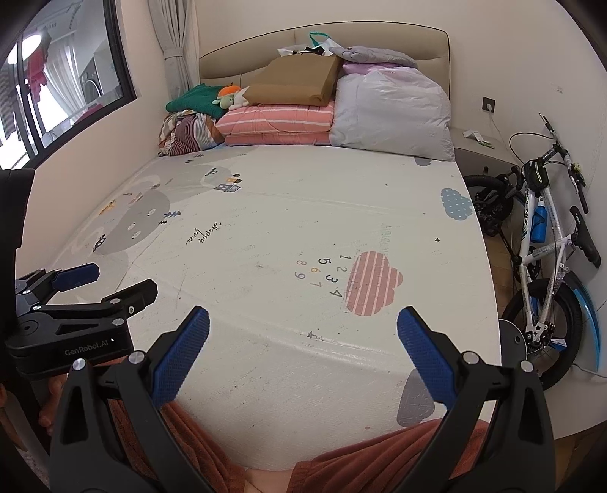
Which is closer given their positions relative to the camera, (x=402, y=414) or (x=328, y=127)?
(x=402, y=414)

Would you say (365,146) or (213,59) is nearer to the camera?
(365,146)

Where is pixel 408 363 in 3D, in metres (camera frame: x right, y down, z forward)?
(0.172, 0.196, 0.320)

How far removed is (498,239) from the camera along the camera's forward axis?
1.050m

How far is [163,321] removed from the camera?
42.8cm

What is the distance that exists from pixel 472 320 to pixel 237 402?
17.70 inches

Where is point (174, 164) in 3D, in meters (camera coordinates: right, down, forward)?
(-0.720, -0.448, 1.114)

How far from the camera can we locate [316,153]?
0.895 metres

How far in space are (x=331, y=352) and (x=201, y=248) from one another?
0.416 meters

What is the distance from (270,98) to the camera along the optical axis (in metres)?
0.907

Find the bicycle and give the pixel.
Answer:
(546, 243)

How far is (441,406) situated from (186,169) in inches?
49.53

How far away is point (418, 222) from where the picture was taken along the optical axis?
55.0 cm

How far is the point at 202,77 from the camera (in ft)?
4.504

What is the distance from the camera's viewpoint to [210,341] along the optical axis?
393 millimetres

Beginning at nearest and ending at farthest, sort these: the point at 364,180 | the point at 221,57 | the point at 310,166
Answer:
the point at 364,180 → the point at 310,166 → the point at 221,57

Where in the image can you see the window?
[72, 87]

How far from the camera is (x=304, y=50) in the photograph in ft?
3.098

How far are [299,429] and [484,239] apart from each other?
137.4cm
